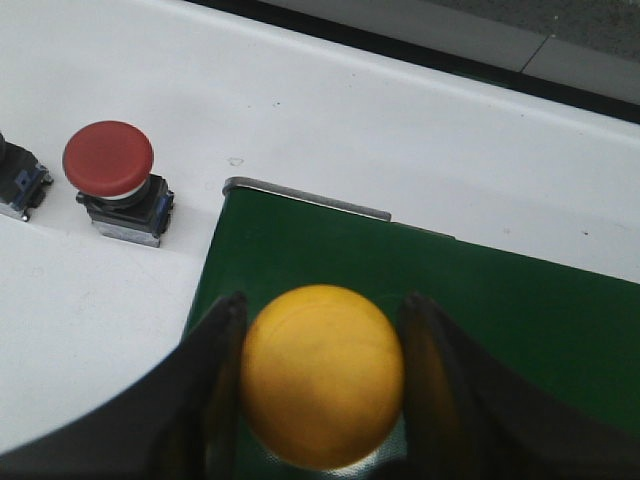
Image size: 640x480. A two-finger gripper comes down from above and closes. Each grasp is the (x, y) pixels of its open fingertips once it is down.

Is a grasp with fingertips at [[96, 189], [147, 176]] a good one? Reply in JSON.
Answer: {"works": false, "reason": "too_narrow"}

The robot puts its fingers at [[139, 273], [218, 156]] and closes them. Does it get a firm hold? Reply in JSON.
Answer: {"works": false, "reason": "slips"}

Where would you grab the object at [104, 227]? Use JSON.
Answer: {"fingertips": [[60, 211], [180, 160]]}

